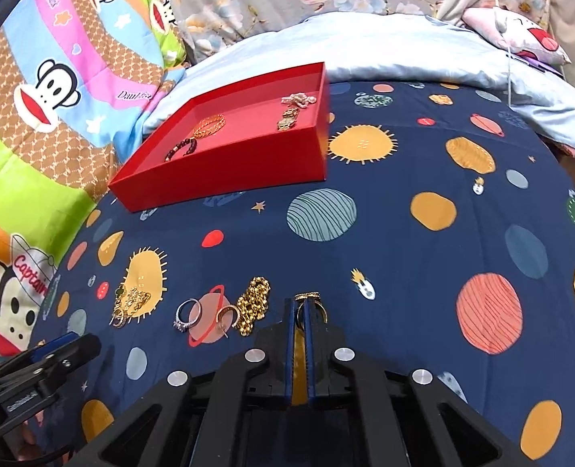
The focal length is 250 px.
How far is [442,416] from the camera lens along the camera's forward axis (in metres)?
0.043

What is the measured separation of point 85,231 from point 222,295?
31.5 centimetres

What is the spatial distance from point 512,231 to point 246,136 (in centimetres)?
29.7

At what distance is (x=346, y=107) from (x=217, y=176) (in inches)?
7.61

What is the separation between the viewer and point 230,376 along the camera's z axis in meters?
0.060

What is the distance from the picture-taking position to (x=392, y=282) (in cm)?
13.0

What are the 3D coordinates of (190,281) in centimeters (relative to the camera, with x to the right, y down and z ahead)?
(-7.2, 3.5, 17.3)

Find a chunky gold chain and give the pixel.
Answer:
[252,305]

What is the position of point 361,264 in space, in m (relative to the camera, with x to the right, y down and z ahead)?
(0.044, 0.018, 0.144)

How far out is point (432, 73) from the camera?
0.951 feet

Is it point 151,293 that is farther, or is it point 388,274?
point 151,293

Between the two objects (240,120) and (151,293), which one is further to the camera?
(240,120)

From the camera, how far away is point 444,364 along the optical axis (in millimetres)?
93

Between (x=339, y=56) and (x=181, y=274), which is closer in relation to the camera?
(x=181, y=274)

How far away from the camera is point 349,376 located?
2.47 inches

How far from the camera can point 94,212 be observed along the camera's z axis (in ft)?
1.083

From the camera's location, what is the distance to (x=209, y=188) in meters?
0.220

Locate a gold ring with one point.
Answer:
(307, 295)

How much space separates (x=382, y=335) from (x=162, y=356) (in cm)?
14.1
